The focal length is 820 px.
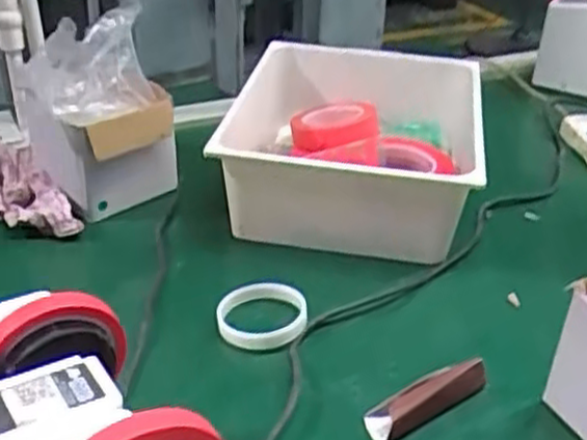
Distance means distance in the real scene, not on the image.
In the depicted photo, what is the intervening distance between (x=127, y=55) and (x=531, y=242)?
522mm

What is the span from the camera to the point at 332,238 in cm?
86.6

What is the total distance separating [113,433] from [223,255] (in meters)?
0.453

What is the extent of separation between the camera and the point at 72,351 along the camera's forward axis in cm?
50.6

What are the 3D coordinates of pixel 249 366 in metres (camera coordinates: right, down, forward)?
(-0.039, 0.132, 0.732)

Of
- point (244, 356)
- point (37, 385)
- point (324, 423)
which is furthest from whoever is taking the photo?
point (244, 356)

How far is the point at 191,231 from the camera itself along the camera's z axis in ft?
2.915

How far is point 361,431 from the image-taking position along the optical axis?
665 millimetres

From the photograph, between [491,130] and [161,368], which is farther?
[491,130]

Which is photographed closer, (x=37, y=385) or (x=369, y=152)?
(x=37, y=385)

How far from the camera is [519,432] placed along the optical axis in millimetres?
666

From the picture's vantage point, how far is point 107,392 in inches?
18.81

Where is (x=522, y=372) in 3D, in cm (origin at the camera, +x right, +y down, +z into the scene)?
(20.7, 13.8, 74.4)

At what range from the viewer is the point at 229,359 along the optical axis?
2.411 ft

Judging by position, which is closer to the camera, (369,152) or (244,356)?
(244,356)

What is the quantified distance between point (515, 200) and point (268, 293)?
412 millimetres

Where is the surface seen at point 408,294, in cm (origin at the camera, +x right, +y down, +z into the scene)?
(11.7, 7.5, 83.0)

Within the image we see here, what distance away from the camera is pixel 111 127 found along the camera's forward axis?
96.4cm

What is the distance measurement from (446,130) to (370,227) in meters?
0.281

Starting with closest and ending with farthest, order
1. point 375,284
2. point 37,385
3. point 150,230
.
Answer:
point 37,385 < point 375,284 < point 150,230

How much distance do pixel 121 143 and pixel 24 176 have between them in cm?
13.8

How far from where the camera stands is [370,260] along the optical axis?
0.864 m

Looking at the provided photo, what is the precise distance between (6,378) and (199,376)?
24.3 cm
